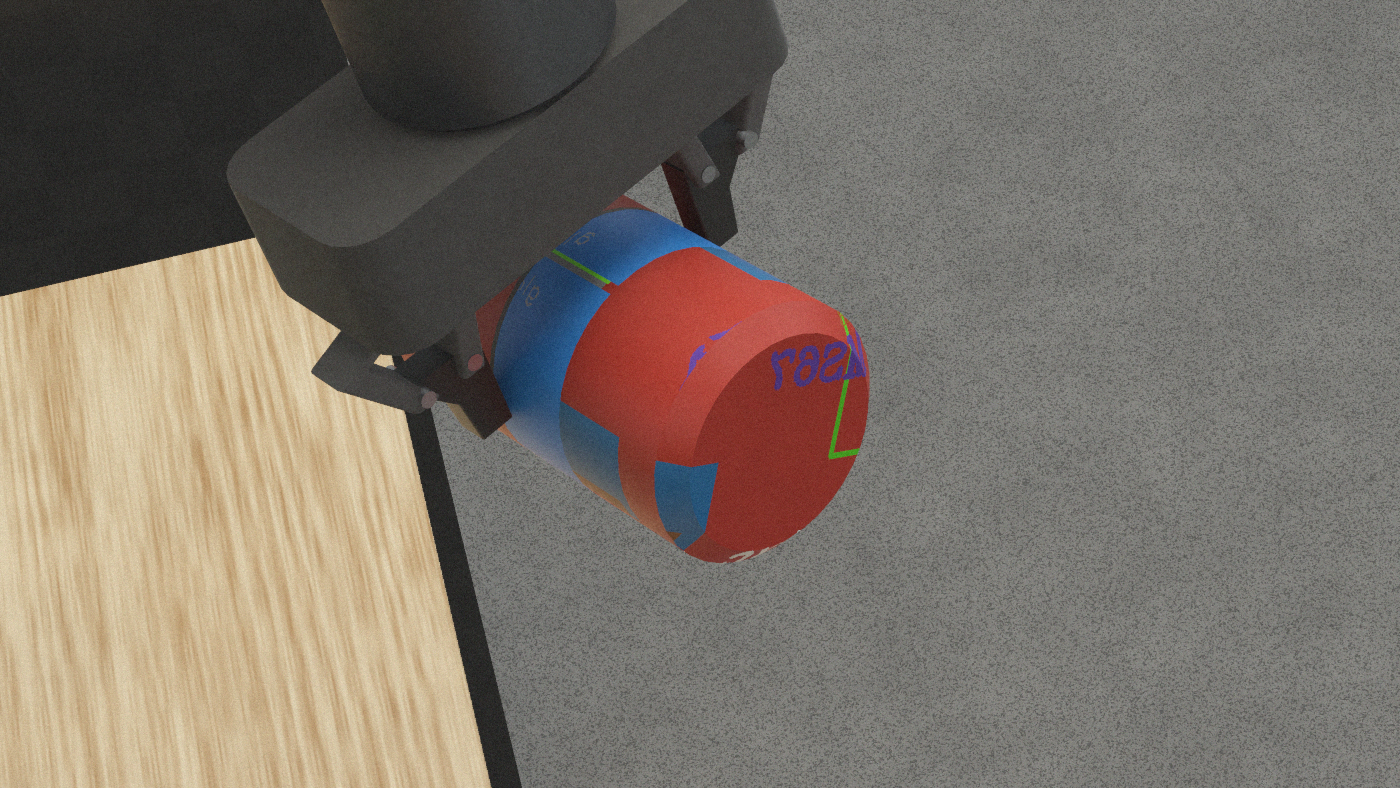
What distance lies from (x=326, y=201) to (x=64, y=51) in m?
0.639

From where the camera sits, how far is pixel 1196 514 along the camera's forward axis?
75.65 inches

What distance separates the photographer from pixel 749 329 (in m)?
0.716

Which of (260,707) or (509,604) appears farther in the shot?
(509,604)

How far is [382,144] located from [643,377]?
3.26 inches

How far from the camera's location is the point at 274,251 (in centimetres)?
71.1

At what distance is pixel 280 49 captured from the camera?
1320 millimetres

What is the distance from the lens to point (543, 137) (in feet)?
2.281

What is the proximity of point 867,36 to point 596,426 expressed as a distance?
153.2 cm

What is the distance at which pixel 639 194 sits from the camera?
2147 millimetres

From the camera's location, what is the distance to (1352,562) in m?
1.887

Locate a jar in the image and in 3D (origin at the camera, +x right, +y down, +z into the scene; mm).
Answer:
[679,383], at (-5, -2, 712)

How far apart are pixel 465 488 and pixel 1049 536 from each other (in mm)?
382

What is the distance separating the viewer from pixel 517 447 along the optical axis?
2.006 metres

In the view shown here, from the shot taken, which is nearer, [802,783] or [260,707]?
[260,707]

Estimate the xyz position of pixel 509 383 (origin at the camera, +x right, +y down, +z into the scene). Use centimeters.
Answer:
(-4.7, -0.3, 75.5)

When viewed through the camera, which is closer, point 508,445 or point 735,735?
point 735,735

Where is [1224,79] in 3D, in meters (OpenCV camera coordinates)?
(0.376, -0.225, 2.171)
